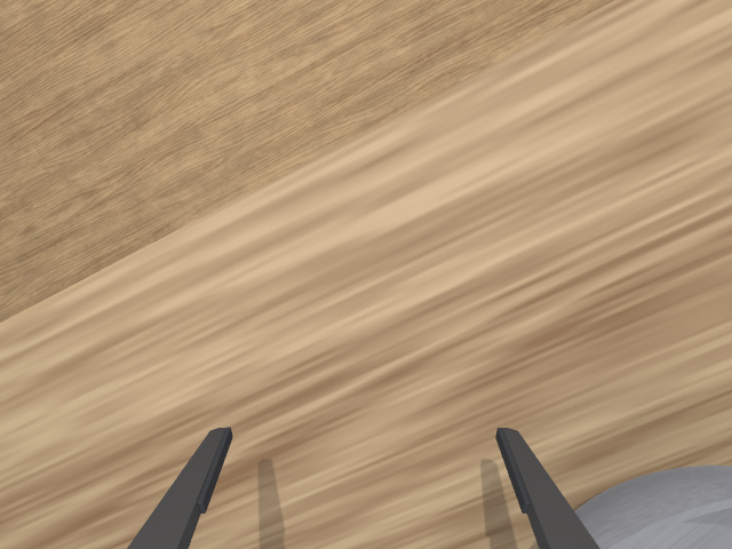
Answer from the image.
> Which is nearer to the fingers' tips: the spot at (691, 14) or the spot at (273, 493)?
Pretty sure it's the spot at (273, 493).
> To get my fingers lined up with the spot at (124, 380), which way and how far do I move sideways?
It comes to 8.4 cm to the left.
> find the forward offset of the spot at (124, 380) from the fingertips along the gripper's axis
It's 2.6 cm.
